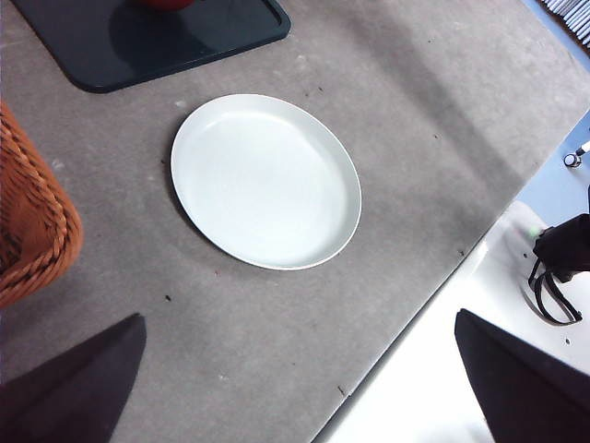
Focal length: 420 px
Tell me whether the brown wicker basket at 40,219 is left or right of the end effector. Left
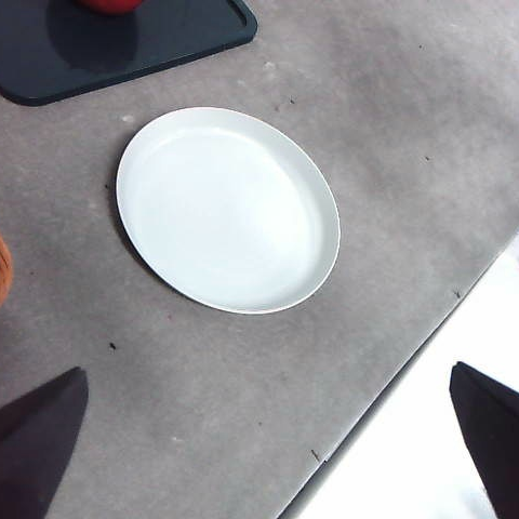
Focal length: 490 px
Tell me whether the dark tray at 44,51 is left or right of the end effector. Left
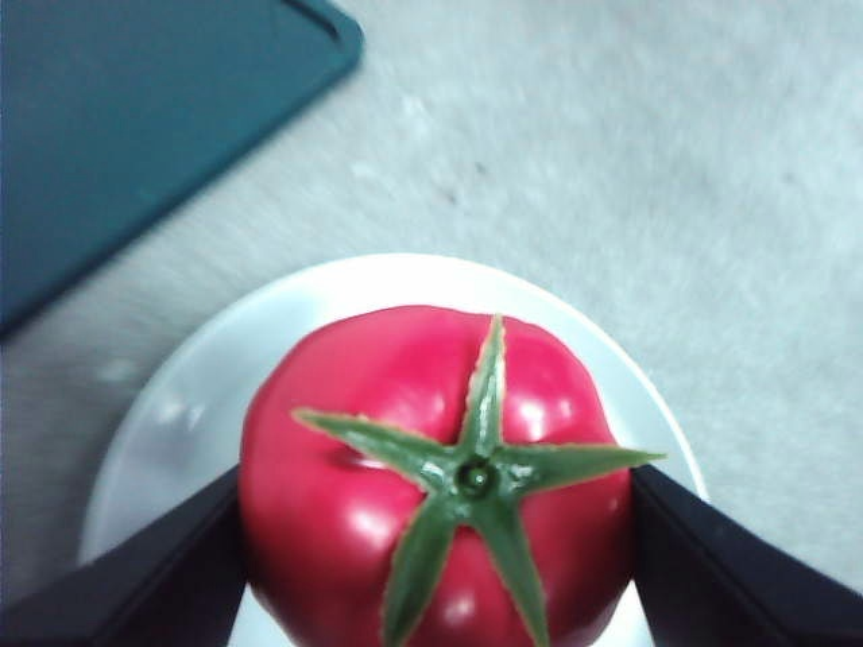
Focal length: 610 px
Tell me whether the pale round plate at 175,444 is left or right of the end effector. Left
